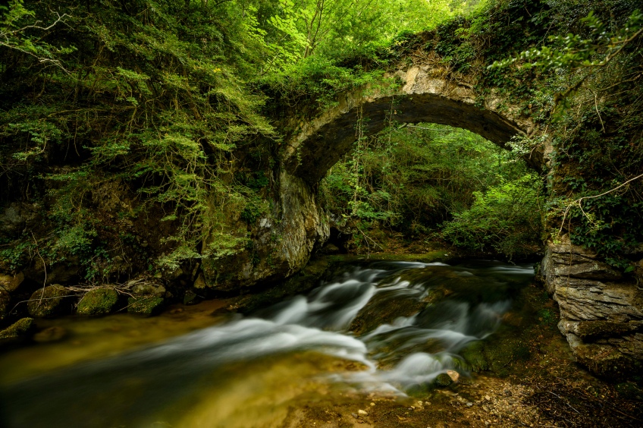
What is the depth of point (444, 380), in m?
3.145
